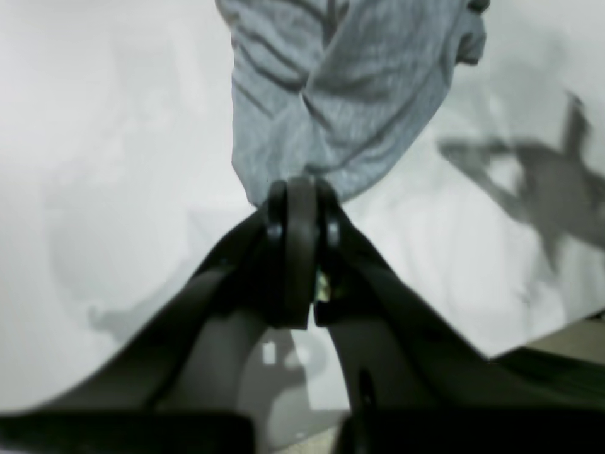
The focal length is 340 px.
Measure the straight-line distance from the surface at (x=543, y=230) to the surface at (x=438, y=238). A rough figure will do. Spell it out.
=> nine centimetres
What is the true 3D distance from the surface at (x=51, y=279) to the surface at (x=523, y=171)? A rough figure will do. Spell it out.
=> thirty-six centimetres
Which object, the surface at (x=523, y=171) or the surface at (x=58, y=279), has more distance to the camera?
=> the surface at (x=523, y=171)
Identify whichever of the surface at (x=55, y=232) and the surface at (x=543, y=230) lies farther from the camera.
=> the surface at (x=543, y=230)
